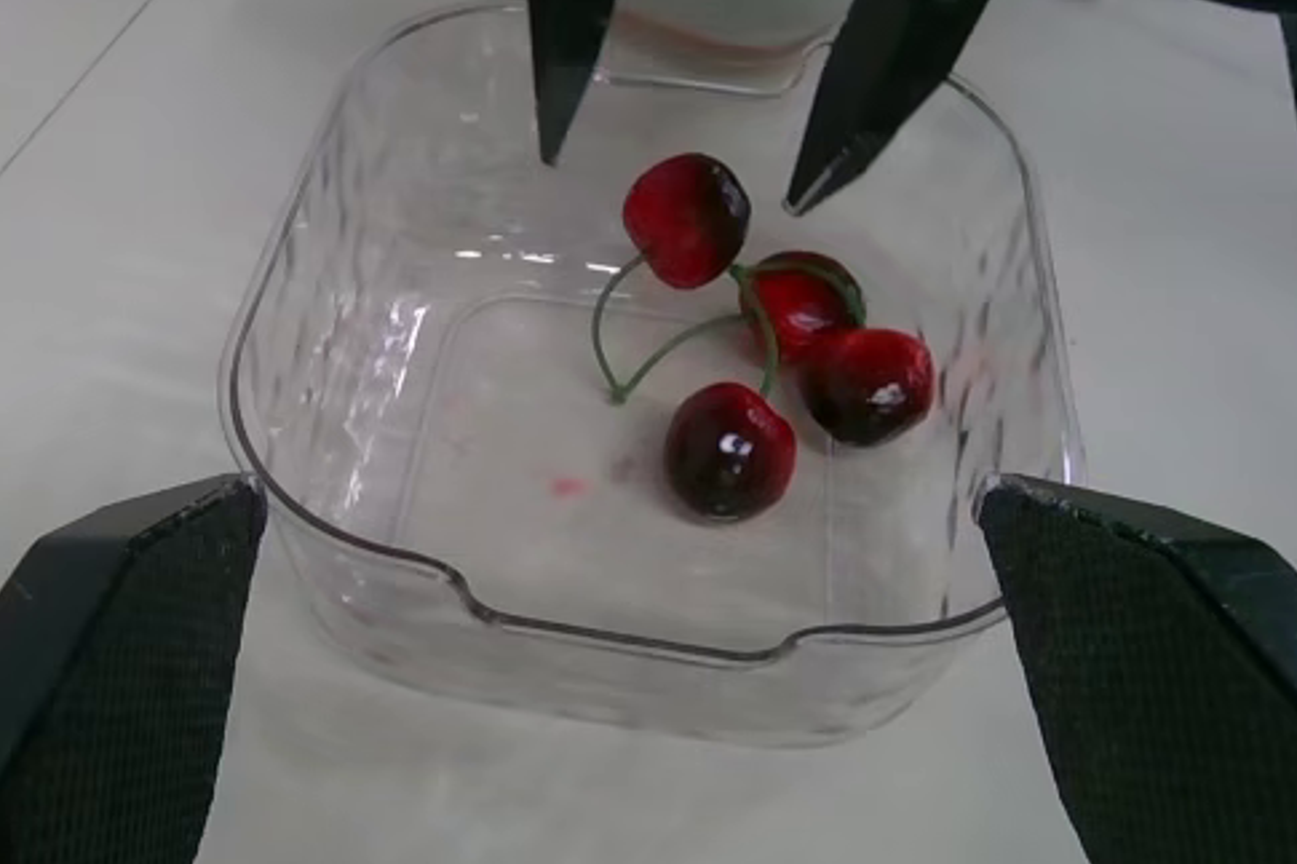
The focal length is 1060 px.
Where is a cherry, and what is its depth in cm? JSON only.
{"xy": [728, 456], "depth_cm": 23.9}
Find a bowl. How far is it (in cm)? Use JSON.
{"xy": [485, 536], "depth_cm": 25.2}
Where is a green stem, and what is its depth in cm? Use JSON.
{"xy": [742, 276], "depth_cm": 27.8}
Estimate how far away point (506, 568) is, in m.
0.247
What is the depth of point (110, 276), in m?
0.291
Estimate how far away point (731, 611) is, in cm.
24.5
